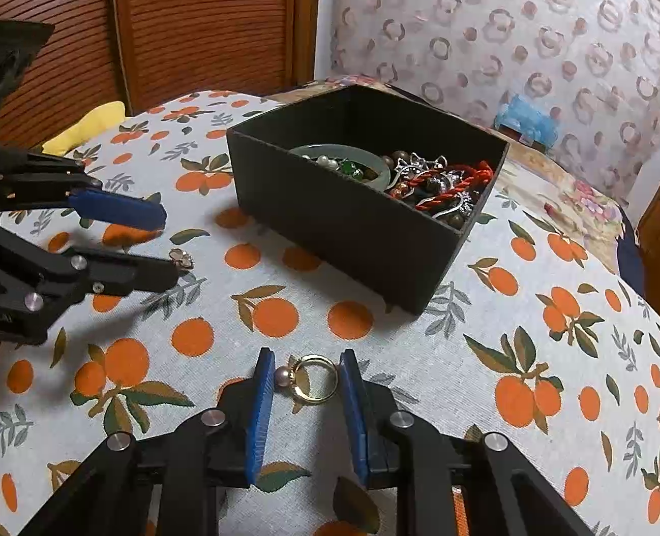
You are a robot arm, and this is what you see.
Estimate the distance between the camera and the yellow plush toy at column 85, row 128.
1. 4.4 inches
2. 8.7 inches
3. 17.2 inches
Answer: 3
Looking at this photo, would you say the surface at column 324, row 302 is nearer to the camera than the pearl at column 311, row 379?
1. Yes
2. No
Answer: 2
Does the surface at column 196, row 161 lie farther from the camera than the surface at column 195, row 209?
1. No
2. Yes
Answer: 2
Quick one: depth of the surface at column 289, row 219?
1. 6.5 inches
2. 11.0 inches
3. 18.6 inches
Answer: 1
Report the depth value at the surface at column 537, row 157.
1. 55.7 inches
2. 39.3 inches
3. 27.8 inches
Answer: 2
The surface at column 382, row 411 and the surface at column 393, row 254: which is further from the camera?
1. the surface at column 382, row 411
2. the surface at column 393, row 254
Answer: 2
what's the real distance the surface at column 196, row 161 to the yellow plush toy at column 85, row 128
1. 27.2 inches
2. 18.4 inches
Answer: 2
